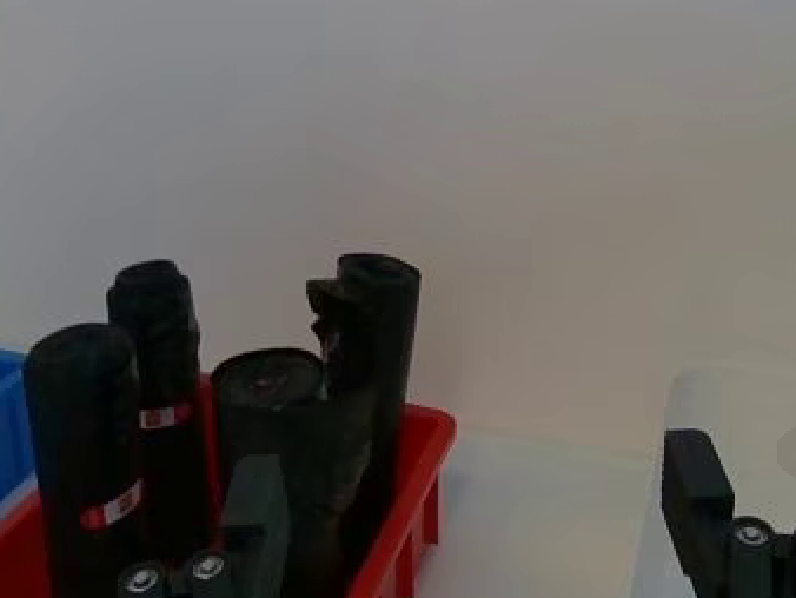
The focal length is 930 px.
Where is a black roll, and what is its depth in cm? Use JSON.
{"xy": [76, 370], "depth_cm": 37.0}
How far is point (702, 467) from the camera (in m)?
0.154
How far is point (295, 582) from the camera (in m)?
0.374
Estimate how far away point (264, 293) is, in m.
0.640
